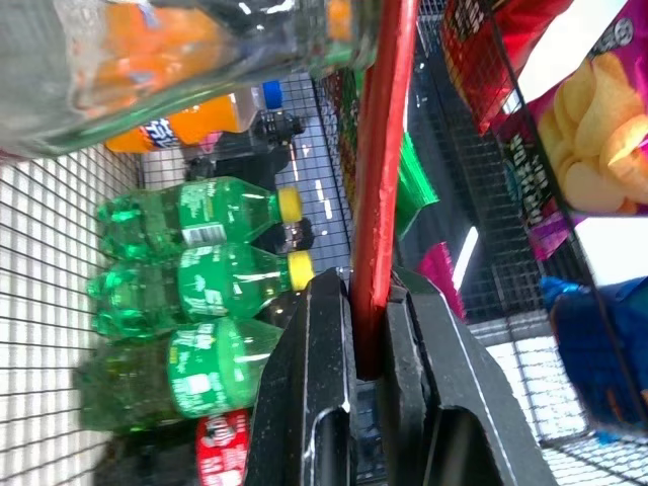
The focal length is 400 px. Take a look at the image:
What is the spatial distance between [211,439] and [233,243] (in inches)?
5.33

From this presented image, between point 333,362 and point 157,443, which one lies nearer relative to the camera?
point 333,362

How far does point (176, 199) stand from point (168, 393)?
14.1 cm

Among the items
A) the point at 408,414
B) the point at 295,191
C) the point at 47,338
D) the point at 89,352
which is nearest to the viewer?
the point at 408,414

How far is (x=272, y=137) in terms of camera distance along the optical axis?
729 millimetres

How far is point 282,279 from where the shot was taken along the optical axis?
29.5 centimetres

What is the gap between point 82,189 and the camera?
0.296 m

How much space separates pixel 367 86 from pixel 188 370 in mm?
218

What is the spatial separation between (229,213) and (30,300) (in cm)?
13.8

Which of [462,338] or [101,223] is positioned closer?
[462,338]

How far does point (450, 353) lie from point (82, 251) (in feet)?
0.949

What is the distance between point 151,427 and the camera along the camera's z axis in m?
0.259

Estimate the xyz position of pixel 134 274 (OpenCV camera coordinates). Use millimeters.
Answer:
(-132, 23, 283)

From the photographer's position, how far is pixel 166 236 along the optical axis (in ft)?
0.978

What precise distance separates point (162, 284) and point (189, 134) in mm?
138

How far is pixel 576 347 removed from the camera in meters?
0.278

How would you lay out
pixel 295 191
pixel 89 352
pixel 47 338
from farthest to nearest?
pixel 295 191 > pixel 89 352 > pixel 47 338

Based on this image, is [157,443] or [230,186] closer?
[157,443]

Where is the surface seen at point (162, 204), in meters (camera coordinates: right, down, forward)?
(-0.119, -0.029, 0.303)

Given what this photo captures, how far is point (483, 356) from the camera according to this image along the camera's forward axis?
66 mm

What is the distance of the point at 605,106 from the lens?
8.69 inches

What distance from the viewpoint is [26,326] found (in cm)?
21.2

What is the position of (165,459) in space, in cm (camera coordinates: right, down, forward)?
(-9.7, 13.7, 24.8)
